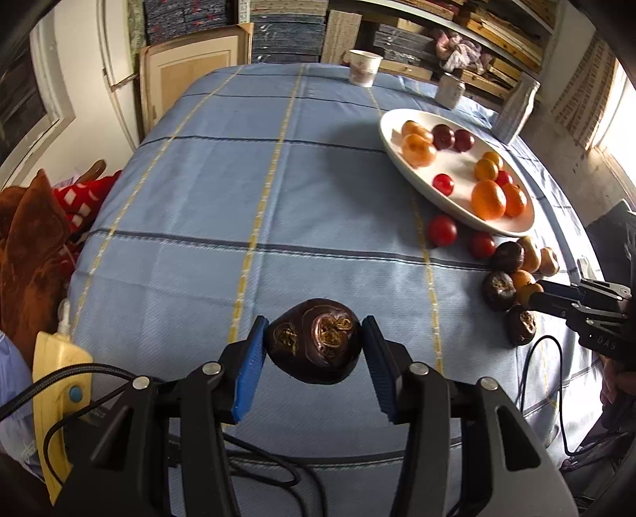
the spot at (130, 183) distance to camera:
8.7 inches
the spot at (366, 105) distance to camera:
14.9 inches
the dark wrinkled fruit at (314, 348) distance to camera:
3.9 inches
the counter at (238, 199) distance to camera:
8.9 inches
the spot at (331, 459) distance to camera:
4.8 inches
